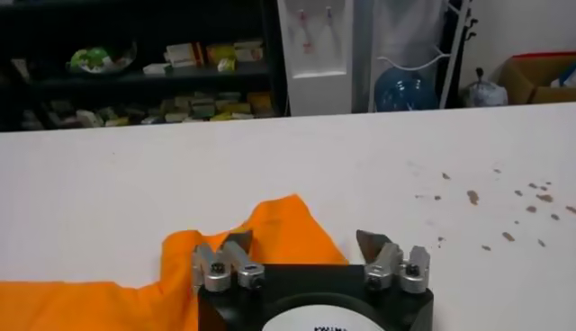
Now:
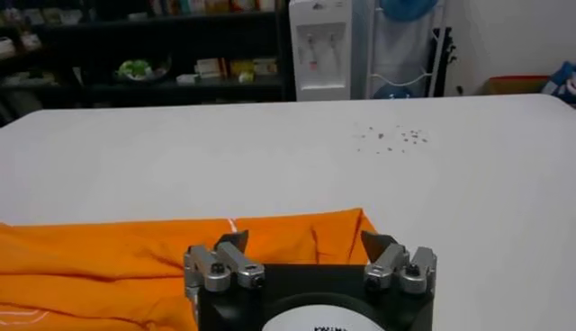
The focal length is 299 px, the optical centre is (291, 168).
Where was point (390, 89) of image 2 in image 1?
[396, 74]
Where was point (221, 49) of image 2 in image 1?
[196, 30]
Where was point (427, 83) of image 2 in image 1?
[440, 65]
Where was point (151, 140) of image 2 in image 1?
[39, 208]
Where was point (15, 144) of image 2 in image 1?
out of view
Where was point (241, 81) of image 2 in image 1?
[221, 70]
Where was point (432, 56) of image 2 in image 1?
[450, 33]
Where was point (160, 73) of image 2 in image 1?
[123, 63]
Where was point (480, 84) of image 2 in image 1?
[501, 63]
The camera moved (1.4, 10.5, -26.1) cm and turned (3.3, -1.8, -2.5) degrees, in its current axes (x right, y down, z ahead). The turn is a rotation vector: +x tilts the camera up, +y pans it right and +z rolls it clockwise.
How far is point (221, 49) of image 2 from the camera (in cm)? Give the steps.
In image 1: (196, 30)
Lens distortion: small
With the camera's turn undone = (196, 30) rotated by (-3.3, 1.8, 2.5) degrees = (214, 48)
Shift in x = 214 - 221 = -7 px, too small to triangulate
Estimated depth ≈ 193.7 cm
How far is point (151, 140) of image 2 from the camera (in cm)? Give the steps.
In image 1: (39, 208)
Lens distortion: small
With the camera's turn undone = (39, 208) rotated by (-3.3, 1.8, 2.5) degrees = (51, 214)
Shift in x = 51 - 151 = -100 px
Pixels from centre = 51 - 291 = -240 px
Depth = (focal length * move right - pixels from centre * move ahead) / shift = (299 * 1.4 - (-240) * (-26.1)) / (-100) = (418.6 - 6264) / (-100) = -5845.4 / (-100) = 58.5 cm
